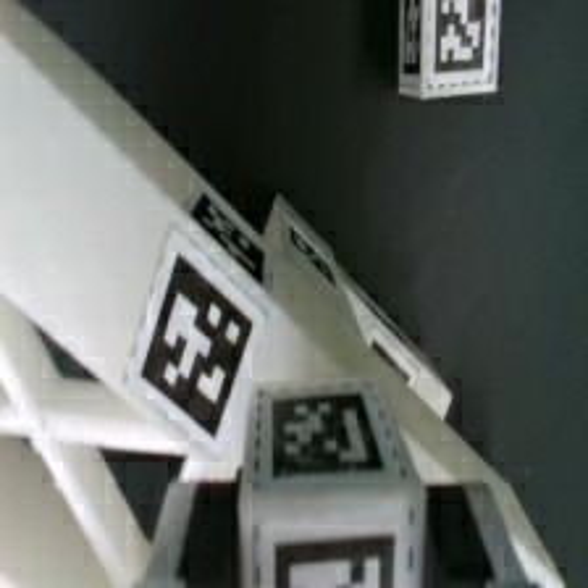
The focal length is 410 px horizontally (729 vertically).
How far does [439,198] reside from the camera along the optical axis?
205 millimetres

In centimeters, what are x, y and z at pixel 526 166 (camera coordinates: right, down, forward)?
(11.3, -3.4, 20.7)

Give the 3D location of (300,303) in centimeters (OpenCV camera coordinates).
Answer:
(0.1, 0.2, 11.1)

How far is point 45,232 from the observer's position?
9.1cm

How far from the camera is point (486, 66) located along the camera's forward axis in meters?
0.167

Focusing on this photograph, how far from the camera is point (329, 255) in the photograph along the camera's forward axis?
0.618ft

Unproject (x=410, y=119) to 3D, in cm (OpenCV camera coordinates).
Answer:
(5.4, -4.6, 19.8)

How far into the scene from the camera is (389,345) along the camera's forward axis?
7.34 inches

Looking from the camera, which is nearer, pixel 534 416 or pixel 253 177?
pixel 253 177

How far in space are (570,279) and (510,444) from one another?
59 mm

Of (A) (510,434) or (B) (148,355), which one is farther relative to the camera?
(A) (510,434)

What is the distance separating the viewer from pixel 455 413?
225mm

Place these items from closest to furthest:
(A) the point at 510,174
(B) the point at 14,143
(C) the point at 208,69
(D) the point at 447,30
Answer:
(B) the point at 14,143
(D) the point at 447,30
(C) the point at 208,69
(A) the point at 510,174

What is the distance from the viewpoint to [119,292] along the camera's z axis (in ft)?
0.310

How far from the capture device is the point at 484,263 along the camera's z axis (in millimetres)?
213

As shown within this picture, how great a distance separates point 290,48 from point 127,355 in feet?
0.394

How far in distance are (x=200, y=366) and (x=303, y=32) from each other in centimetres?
11.9

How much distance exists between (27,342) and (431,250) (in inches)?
6.76

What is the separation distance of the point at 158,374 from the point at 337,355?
0.044m

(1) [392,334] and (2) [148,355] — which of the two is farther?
(1) [392,334]

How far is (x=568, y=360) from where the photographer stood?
0.227m

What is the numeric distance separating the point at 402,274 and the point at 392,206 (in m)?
0.021

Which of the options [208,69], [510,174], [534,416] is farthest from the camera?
[534,416]
